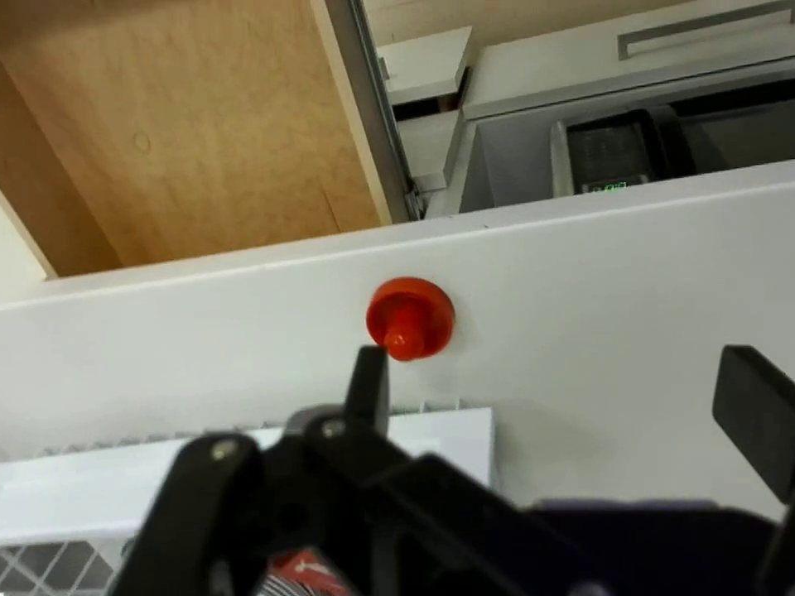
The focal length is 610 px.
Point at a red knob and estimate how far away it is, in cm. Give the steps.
Position in the image: (411, 309)
Opposite edges: (366, 319), (453, 319)
Span in pixels = 453 - 366 = 87 px
True span ~ 7.5 cm
Distance from the camera = focal length * true span / span in pixels = 610 * 7.5 / 87 = 52.6 cm
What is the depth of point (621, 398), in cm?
56.8
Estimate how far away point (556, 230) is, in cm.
47.0
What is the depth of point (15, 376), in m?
0.634
